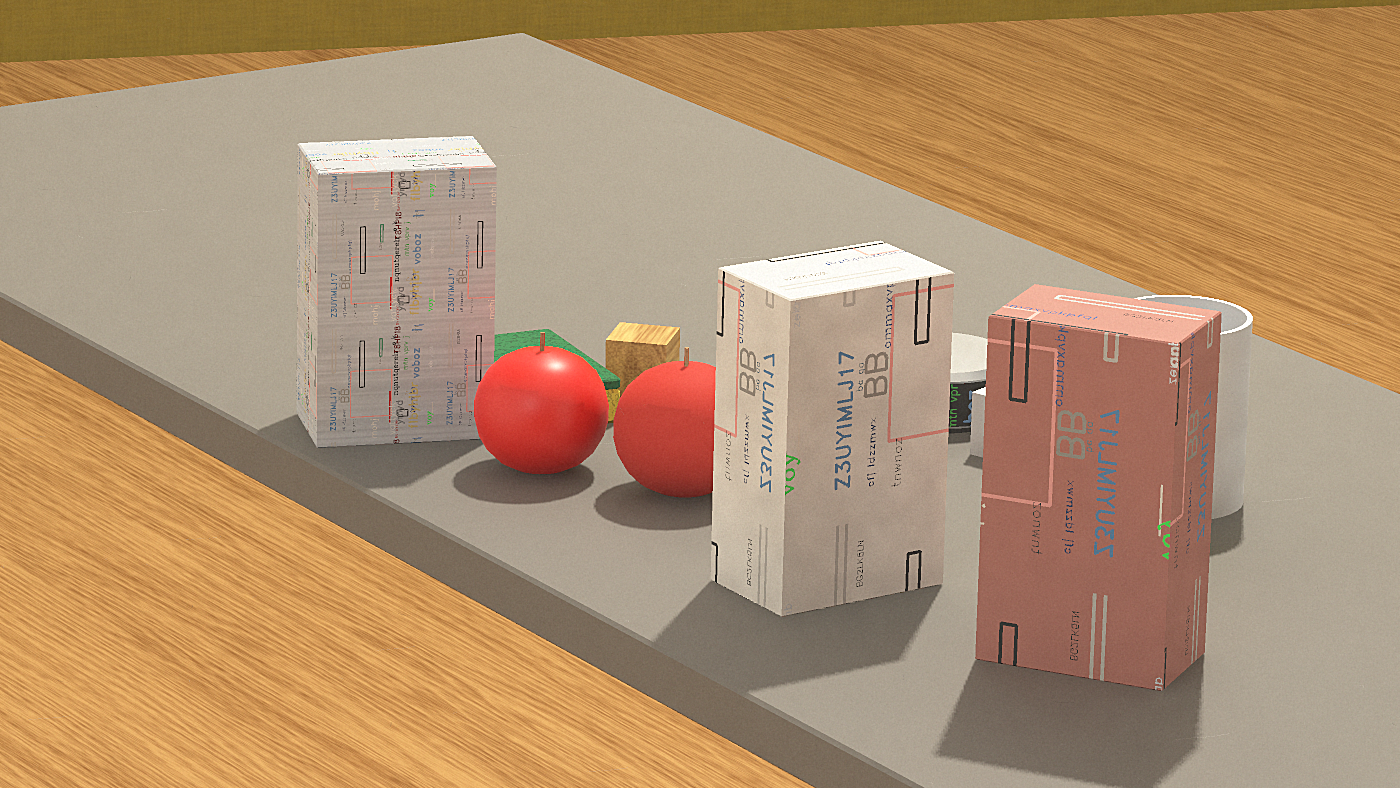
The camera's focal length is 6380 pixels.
(1) Camera-to-surface at (1036, 327) range? No need to be exact.
Solution: 3.1 m
(2) What depth does the camera see the surface at (1247, 167) at? No need to be exact.
Solution: 6.6 m
(3) What's the depth of the surface at (1248, 373) in this frame? No need to be exact.
Solution: 3.4 m
(4) Check whether the surface at (989, 276) lies at a greater depth than the surface at (823, 601).
Solution: yep
(5) What's the depth of the box located at (831, 426) in this frame? No need to be exact.
Solution: 3.2 m
(6) Which is at a greater distance from the camera, the surface at (805, 331) or the surface at (1327, 273)?
Solution: the surface at (1327, 273)
